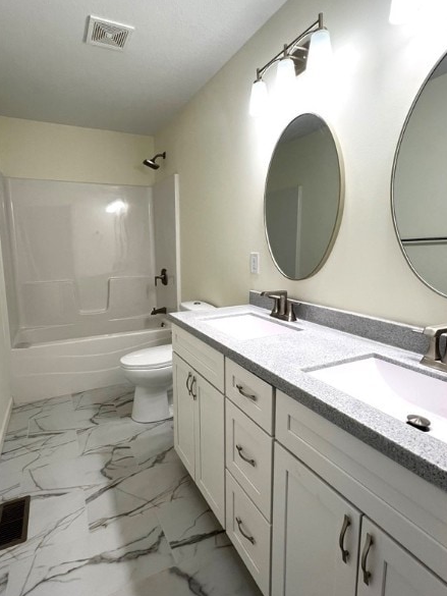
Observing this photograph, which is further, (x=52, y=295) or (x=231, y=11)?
(x=52, y=295)

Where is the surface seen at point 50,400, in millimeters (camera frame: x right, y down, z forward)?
(-1392, 820, 2532)

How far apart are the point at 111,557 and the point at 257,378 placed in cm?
101

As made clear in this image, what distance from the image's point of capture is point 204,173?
2316mm

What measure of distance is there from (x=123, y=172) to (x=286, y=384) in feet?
9.95

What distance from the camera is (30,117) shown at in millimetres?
2677

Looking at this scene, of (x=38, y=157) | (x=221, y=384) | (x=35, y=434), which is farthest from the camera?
(x=38, y=157)

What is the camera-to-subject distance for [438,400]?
92cm

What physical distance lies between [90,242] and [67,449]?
6.63 ft

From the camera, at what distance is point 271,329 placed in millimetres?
1543

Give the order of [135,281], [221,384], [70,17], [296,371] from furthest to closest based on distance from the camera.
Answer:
[135,281] → [70,17] → [221,384] → [296,371]

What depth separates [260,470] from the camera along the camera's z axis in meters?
1.05

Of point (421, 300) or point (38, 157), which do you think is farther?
point (38, 157)

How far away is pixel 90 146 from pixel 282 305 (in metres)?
2.61

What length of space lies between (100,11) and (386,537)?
2205 mm

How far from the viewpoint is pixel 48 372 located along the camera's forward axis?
8.38 ft

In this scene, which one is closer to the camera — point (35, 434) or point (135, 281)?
point (35, 434)

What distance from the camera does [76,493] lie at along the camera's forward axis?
5.31 feet

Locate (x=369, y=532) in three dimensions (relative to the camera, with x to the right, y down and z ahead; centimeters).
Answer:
(29, 47, 68)

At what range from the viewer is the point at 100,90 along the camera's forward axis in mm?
2223

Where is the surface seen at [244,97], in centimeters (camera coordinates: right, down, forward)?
(12, -116, 183)

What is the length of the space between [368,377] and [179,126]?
8.08 ft

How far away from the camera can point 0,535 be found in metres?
1.38
